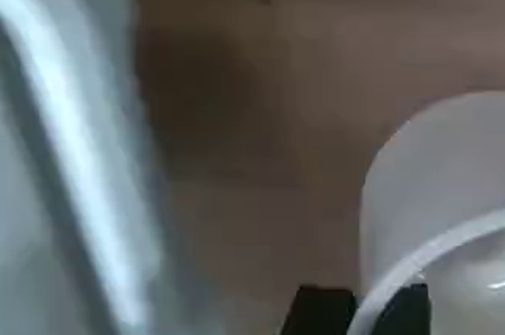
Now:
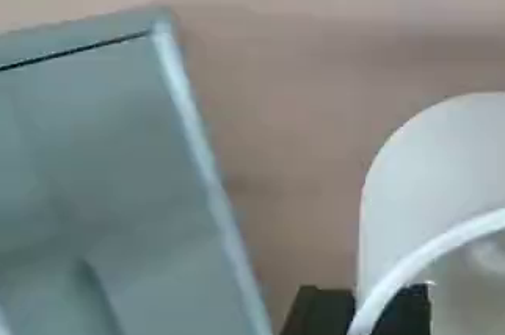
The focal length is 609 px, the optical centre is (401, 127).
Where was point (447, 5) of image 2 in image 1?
out of view
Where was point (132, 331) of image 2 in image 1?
out of view
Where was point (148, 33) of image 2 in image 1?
out of view
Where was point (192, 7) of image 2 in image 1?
out of view
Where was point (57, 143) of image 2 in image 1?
out of view
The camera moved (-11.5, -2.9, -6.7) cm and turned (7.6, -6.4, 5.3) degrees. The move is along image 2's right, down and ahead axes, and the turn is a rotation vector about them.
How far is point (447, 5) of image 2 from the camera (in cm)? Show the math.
In image 1: out of view, so can't triangulate
Depth ≈ 42.1 cm
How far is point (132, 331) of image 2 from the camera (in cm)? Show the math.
In image 1: out of view, so can't triangulate
Depth ≈ 35.7 cm
